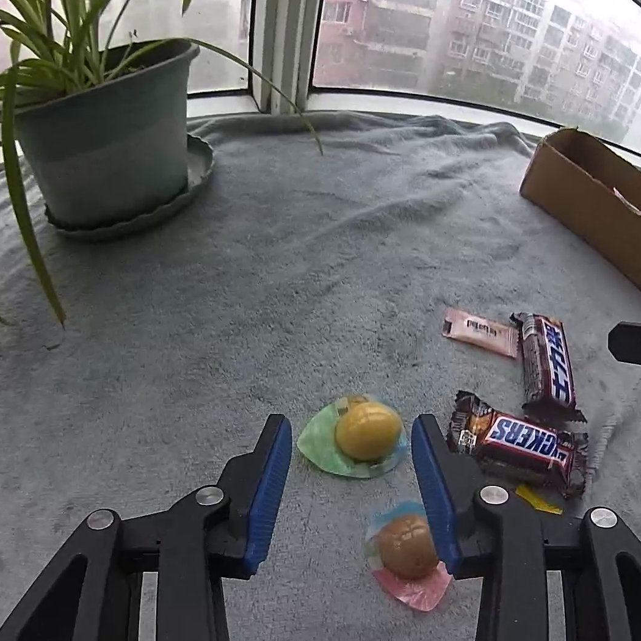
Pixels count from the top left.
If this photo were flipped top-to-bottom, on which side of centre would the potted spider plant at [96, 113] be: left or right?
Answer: Left
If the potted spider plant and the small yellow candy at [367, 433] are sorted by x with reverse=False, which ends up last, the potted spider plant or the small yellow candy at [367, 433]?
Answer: The small yellow candy
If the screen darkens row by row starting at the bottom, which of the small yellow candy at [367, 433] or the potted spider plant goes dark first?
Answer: The small yellow candy
